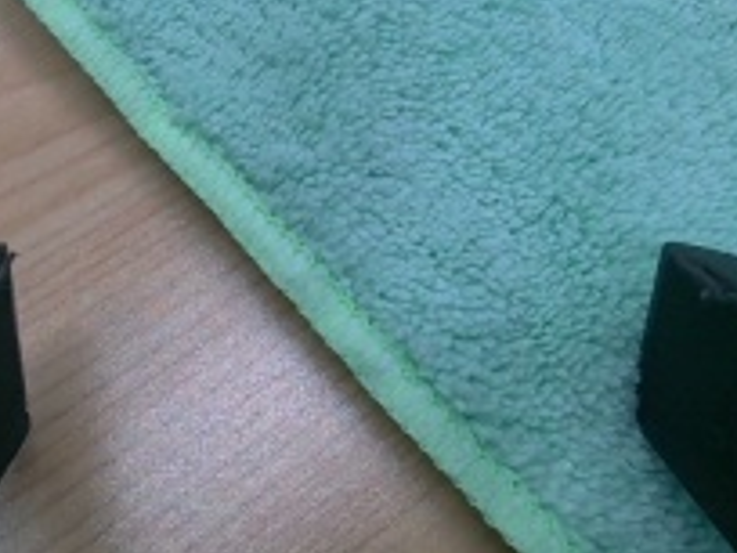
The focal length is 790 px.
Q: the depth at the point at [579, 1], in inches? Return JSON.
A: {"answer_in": 4.9}
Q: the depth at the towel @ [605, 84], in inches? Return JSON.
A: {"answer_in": 4.6}
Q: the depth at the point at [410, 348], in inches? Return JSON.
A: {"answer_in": 3.8}
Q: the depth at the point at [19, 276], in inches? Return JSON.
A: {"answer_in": 4.3}
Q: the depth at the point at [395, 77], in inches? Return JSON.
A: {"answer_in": 4.4}
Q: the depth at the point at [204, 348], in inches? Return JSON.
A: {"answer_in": 4.2}
